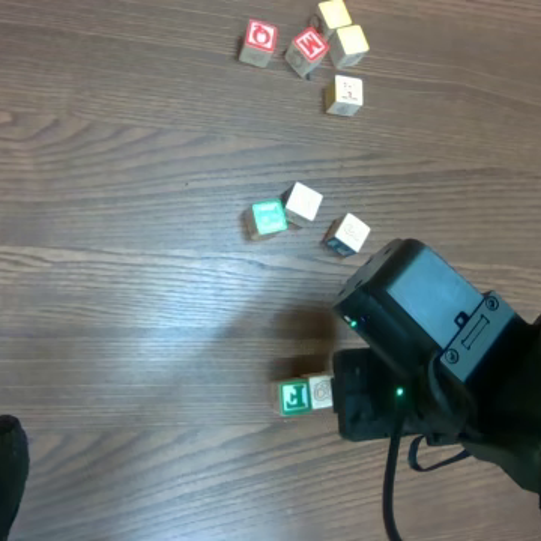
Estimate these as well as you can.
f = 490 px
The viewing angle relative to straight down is 18°.
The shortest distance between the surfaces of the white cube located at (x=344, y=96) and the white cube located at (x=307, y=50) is 2.2 cm.
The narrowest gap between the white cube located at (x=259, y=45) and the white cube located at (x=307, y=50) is 1.6 cm.
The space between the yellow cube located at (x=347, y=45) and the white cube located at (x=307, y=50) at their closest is 1.6 cm.
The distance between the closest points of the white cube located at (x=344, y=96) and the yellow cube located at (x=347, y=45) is 2.7 cm.
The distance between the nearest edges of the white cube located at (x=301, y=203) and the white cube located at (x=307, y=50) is 12.8 cm.
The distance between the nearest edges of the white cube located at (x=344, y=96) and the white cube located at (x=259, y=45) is 6.7 cm.
